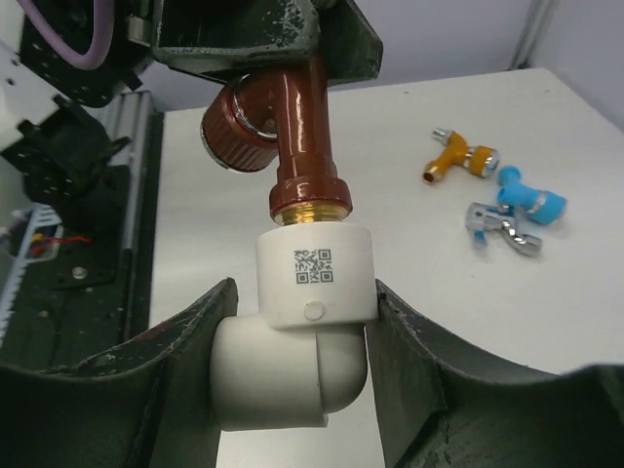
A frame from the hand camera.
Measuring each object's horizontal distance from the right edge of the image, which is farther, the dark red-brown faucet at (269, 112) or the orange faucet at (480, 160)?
The dark red-brown faucet.
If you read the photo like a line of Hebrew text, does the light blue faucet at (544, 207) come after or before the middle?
Before.
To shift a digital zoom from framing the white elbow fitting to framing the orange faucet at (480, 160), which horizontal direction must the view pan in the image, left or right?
Right.
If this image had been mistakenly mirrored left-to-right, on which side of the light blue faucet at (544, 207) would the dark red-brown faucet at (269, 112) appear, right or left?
Right.
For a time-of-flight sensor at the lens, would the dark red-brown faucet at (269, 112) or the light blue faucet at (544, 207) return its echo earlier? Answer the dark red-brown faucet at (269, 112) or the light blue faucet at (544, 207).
The dark red-brown faucet.
